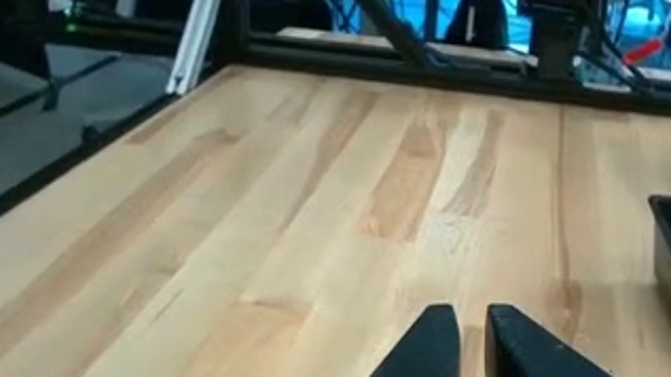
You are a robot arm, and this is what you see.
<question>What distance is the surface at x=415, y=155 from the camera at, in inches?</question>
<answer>23 in</answer>
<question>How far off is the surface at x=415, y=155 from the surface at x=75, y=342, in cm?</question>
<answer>32 cm</answer>
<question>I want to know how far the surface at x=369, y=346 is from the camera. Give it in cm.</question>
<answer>36 cm</answer>
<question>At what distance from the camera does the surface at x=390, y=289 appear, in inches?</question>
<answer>16 in</answer>
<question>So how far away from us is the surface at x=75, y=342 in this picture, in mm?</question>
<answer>369 mm</answer>
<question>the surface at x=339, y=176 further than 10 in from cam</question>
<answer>yes</answer>
